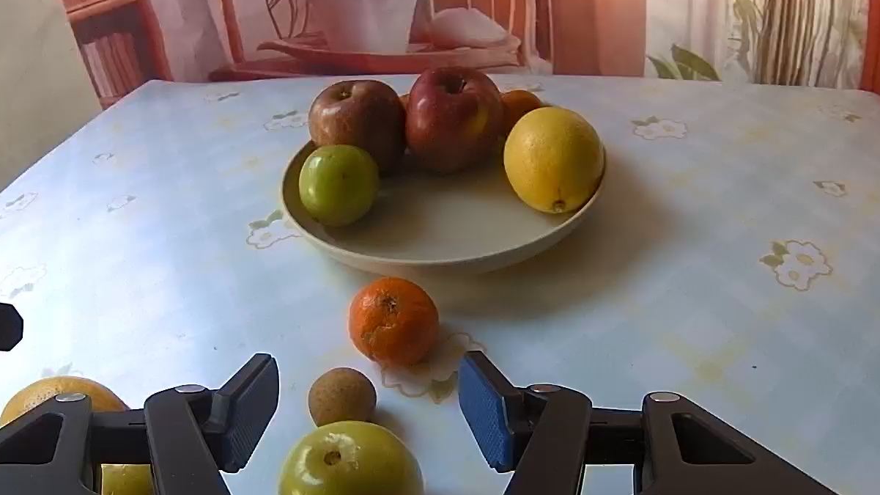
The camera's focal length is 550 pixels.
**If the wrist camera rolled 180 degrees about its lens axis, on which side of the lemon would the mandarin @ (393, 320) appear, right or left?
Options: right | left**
right

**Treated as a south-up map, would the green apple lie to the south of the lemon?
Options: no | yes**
no

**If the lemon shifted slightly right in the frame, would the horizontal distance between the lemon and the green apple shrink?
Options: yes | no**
no

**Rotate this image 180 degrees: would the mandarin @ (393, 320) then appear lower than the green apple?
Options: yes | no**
yes

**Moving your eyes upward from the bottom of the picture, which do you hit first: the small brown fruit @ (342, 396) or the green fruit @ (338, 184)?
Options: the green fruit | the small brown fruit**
the small brown fruit

